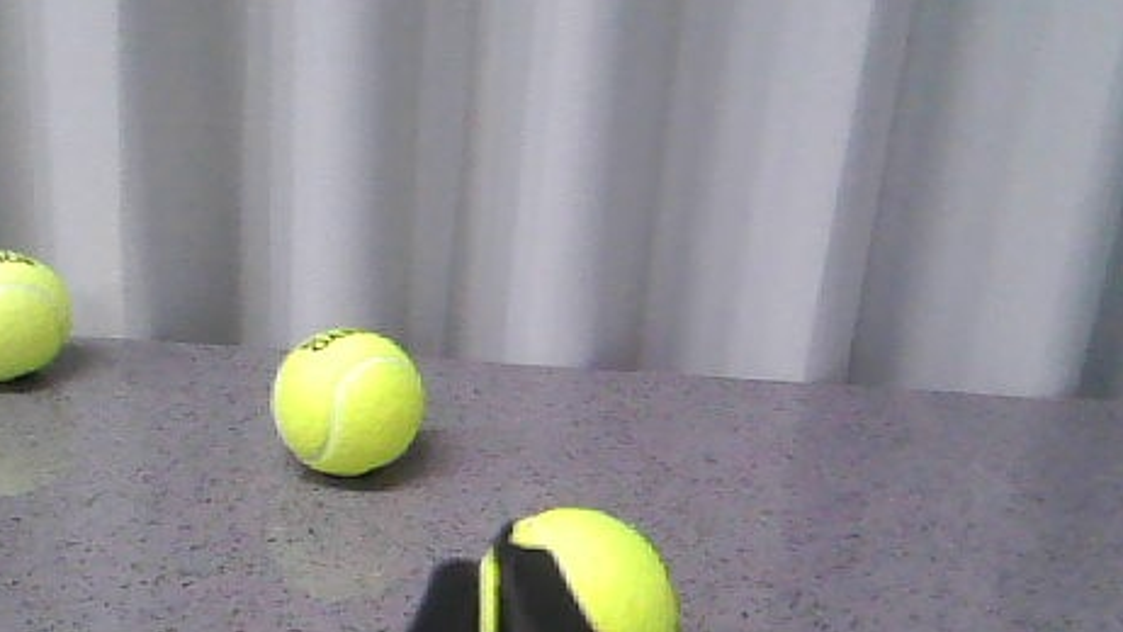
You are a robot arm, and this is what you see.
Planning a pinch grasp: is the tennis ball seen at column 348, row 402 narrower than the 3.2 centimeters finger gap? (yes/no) no
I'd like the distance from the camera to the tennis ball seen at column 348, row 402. roughly 0.514 meters
